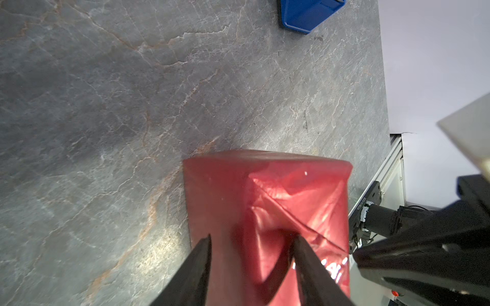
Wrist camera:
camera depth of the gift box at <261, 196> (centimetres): 7.7
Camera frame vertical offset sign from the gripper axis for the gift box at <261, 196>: up
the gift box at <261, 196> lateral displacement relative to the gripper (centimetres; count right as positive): 0.7
